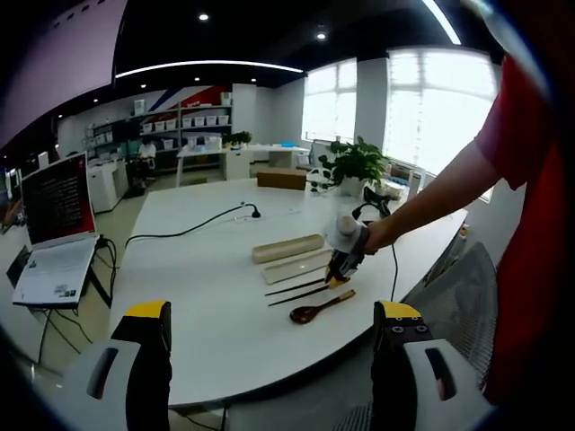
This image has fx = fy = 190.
From the camera's viewpoint, the farther of the surface at (140, 181) and the surface at (368, 253) is the surface at (140, 181).
The range from the camera to the surface at (207, 194) is 101.6 centimetres.
Of the surface at (403, 224) and the surface at (183, 106), the one in front from the camera's view is the surface at (403, 224).
The distance between the lens and the surface at (365, 291) is 43.0 centimetres.
The camera depth at the surface at (200, 101) is 496.7 centimetres.
